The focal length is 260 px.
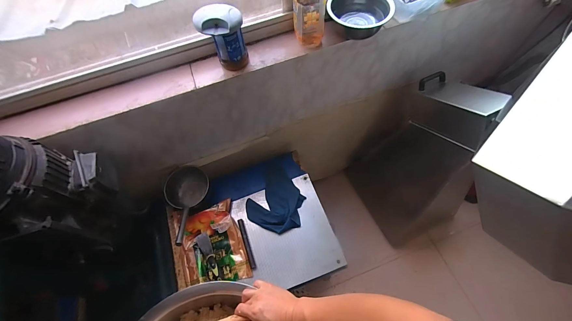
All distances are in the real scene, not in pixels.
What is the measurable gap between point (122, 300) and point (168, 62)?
29.91 inches

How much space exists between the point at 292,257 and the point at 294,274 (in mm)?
57

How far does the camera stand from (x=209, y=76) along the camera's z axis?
2.463 feet

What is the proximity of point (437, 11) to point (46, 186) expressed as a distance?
3.725 ft

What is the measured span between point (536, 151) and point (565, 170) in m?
0.054

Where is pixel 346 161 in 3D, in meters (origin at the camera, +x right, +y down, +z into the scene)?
(0.330, 0.008, 1.412)

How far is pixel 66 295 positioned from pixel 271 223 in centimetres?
60.0

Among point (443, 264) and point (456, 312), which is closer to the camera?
point (456, 312)

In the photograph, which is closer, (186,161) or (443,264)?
(186,161)

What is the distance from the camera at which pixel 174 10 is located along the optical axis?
0.675 meters

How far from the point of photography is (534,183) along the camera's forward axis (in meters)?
0.467

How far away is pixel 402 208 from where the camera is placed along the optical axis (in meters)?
1.304

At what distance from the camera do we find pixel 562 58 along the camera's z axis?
0.486 metres

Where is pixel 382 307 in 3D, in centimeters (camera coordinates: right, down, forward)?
(13.9, 21.4, 37.6)

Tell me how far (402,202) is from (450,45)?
71.9 cm

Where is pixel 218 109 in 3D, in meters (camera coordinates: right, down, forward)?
(-0.216, -0.164, 0.833)

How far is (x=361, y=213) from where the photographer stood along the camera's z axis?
56.28 inches

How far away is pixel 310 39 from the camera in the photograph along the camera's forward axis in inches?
29.91

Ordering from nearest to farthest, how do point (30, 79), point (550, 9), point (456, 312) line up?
point (30, 79) < point (550, 9) < point (456, 312)

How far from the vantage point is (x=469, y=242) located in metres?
1.305

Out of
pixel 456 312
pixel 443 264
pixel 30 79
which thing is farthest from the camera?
pixel 443 264

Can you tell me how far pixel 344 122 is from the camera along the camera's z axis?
3.835ft

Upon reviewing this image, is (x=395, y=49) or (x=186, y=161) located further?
(x=186, y=161)
